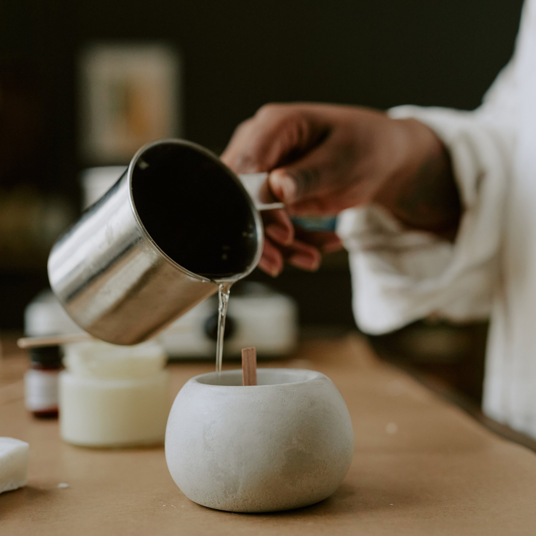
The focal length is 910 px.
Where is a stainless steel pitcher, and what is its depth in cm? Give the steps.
Location: (157, 242)
Endpoints: (69, 313), (264, 174)
Apparent size = √((264 - 69)² + (313 - 174)²) = 239 px
Physical size ≈ 13.9 cm
Depth = focal length × physical size / apparent size = 910 × 13.9 / 239 = 52.9 cm
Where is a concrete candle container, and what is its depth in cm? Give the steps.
Location: (259, 439)
Endpoints: (165, 444), (352, 434)
Apparent size = √((352 - 165)² + (444 - 434)²) = 187 px
Physical size ≈ 9.5 cm
Depth = focal length × physical size / apparent size = 910 × 9.5 / 187 = 46.2 cm
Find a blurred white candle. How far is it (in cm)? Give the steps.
Location: (113, 395)
Endpoints: (59, 400), (168, 390)
Apparent size = √((168 - 59)² + (400 - 390)²) = 109 px
Physical size ≈ 7.2 cm
Depth = focal length × physical size / apparent size = 910 × 7.2 / 109 = 60.1 cm
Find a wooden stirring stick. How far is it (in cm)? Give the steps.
Location: (52, 340)
Endpoints: (16, 343), (93, 337)
Apparent size = √((93 - 16)² + (343 - 337)²) = 77 px
Physical size ≈ 5.4 cm
Depth = focal length × physical size / apparent size = 910 × 5.4 / 77 = 63.8 cm
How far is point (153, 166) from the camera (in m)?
0.541
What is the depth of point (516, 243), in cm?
69.8
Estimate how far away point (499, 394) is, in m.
0.737
